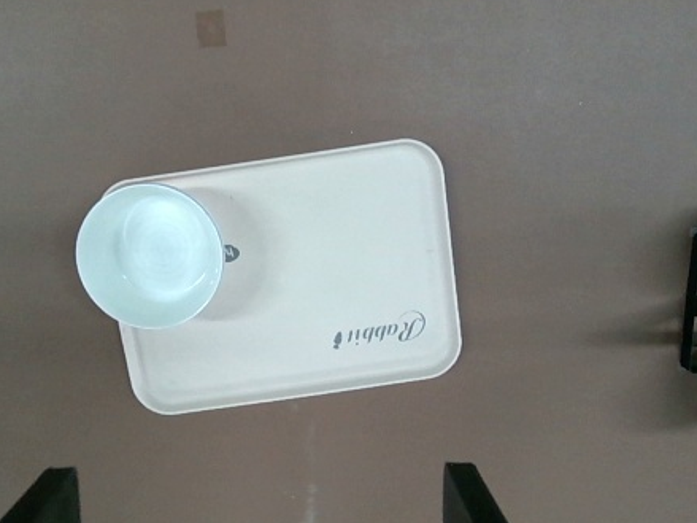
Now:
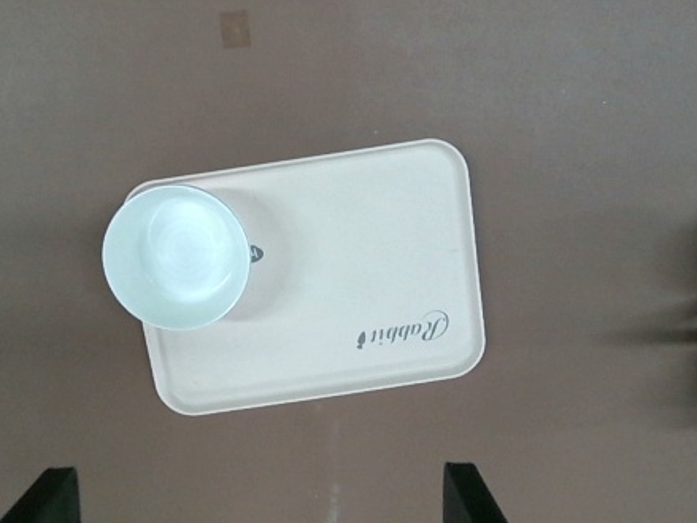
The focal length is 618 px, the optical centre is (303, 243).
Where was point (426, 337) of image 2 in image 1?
[402, 338]
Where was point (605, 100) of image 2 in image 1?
[581, 101]
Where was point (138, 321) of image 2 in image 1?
[114, 321]
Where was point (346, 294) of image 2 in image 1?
[323, 294]
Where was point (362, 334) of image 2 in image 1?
[339, 334]
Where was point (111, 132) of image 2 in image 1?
[88, 131]
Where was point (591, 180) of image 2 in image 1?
[567, 181]
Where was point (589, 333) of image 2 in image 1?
[566, 334]
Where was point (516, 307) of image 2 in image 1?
[493, 308]
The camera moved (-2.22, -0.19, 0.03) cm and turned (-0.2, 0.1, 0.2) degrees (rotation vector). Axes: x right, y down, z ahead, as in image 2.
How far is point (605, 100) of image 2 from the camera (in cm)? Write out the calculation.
Same point in image 1: (581, 101)
Lens distortion: small
Corrected for the turn = (581, 101) rotated by (0.2, -0.1, -0.2) degrees = (579, 98)
Shift in x = 579 - 605 = -26 px
Pixels from centre = 579 - 303 = 276 px
Depth = (focal length * move right - pixels from centre * move ahead) / shift = (618 * (-2.22) - 276 * 0.03) / (-26) = (-1371.96 - 8.28) / (-26) = -1380.24 / (-26) = 53.1 cm
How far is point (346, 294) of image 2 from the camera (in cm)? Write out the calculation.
Same point in image 1: (323, 294)
Lens distortion: small
Corrected for the turn = (323, 294) rotated by (0.2, -0.1, -0.2) degrees = (322, 292)
Shift in x = 322 - 346 = -24 px
Pixels from centre = 322 - 303 = 19 px
Depth = (focal length * move right - pixels from centre * move ahead) / shift = (618 * (-2.22) - 19 * 0.03) / (-24) = (-1371.96 - 0.57) / (-24) = -1372.53 / (-24) = 57.2 cm
